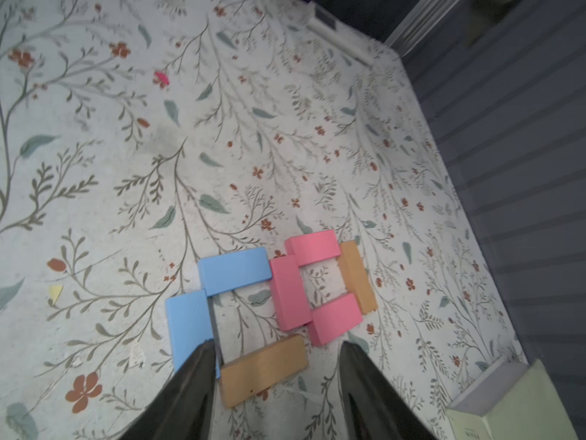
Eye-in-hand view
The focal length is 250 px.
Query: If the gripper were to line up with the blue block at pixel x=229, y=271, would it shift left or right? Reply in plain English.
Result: It's left for the blue block at pixel x=229, y=271.
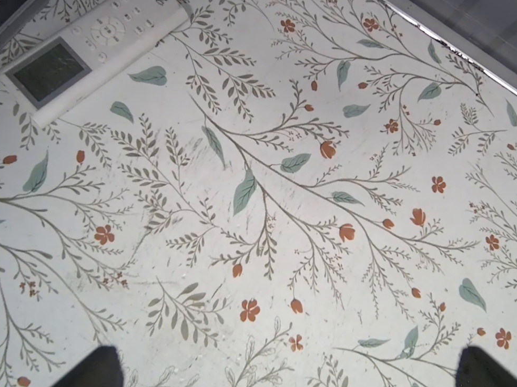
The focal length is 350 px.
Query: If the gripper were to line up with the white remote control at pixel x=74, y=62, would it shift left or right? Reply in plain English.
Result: It's left for the white remote control at pixel x=74, y=62.
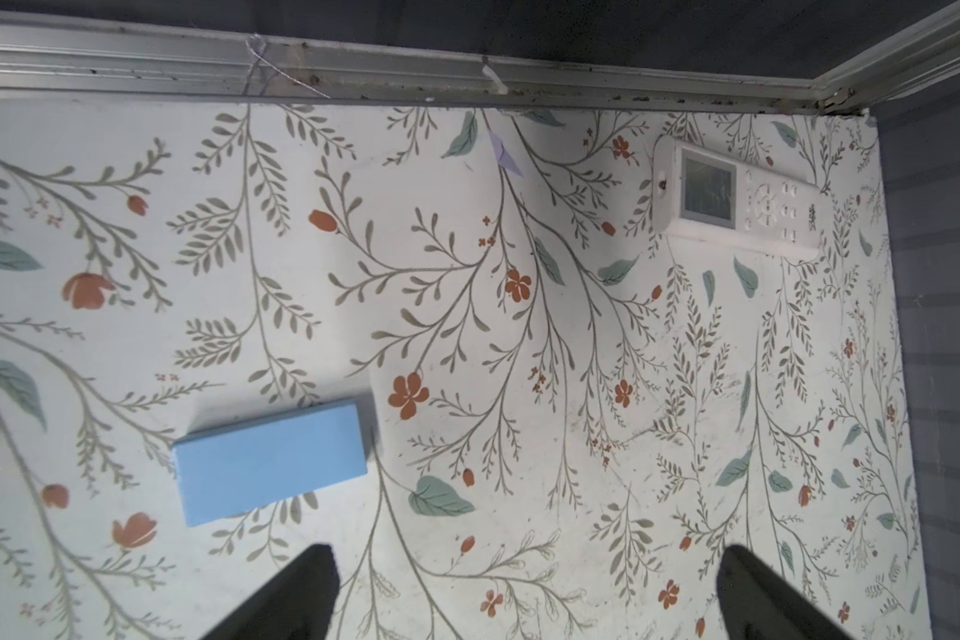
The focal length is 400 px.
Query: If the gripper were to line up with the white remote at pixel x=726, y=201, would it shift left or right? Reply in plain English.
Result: It's right for the white remote at pixel x=726, y=201.
